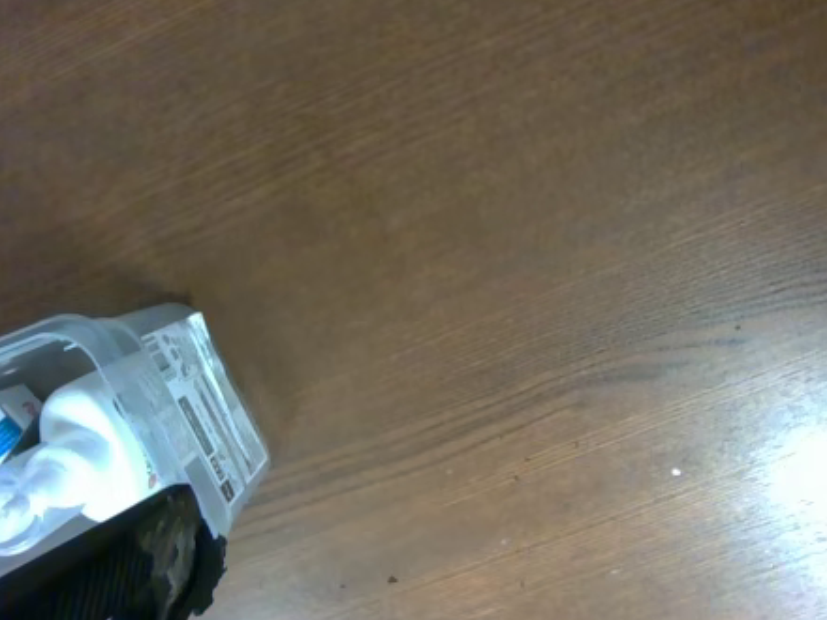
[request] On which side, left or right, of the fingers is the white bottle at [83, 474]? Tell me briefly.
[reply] Relative to the end effector, the white bottle at [83, 474] falls on the left.
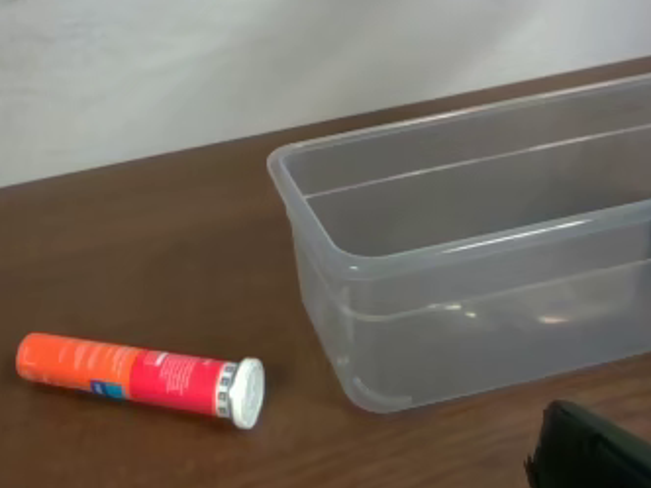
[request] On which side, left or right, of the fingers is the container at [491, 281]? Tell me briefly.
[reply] Relative to the end effector, the container at [491, 281] falls on the right.
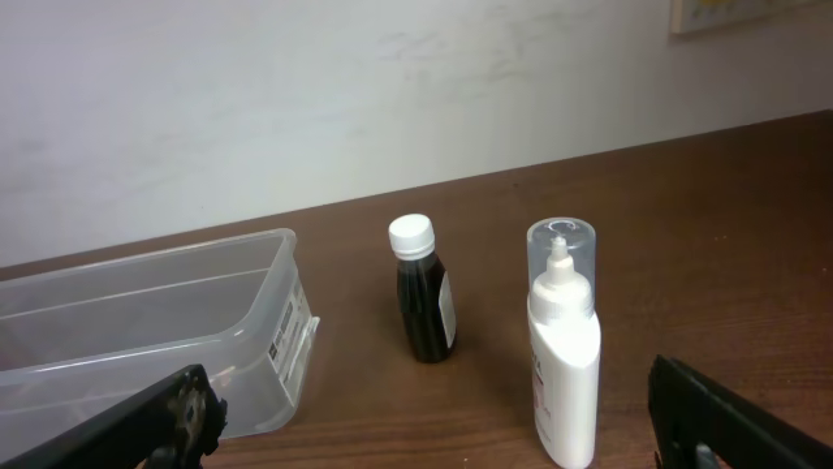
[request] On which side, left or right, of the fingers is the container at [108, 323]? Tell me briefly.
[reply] Relative to the end effector, the container at [108, 323] falls on the left.
